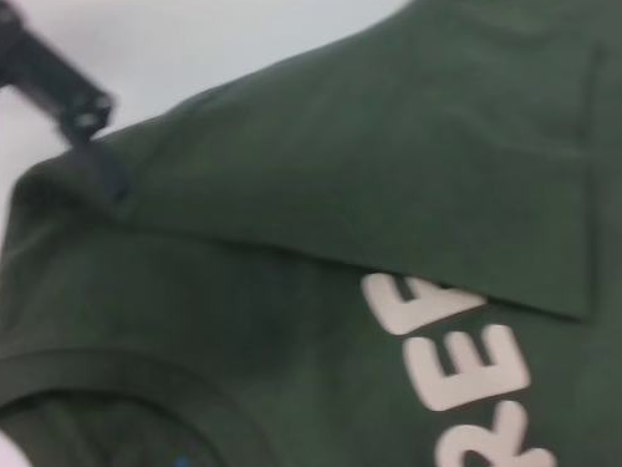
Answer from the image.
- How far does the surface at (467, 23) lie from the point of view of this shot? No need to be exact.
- 43 cm.
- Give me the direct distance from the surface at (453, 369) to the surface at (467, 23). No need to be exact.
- 21 cm.
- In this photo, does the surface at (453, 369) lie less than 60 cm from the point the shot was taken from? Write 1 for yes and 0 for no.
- 1
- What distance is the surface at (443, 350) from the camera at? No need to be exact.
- 34 cm.
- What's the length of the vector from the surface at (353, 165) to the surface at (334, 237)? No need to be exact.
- 4 cm.
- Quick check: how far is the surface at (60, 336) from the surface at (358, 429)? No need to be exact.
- 14 cm.
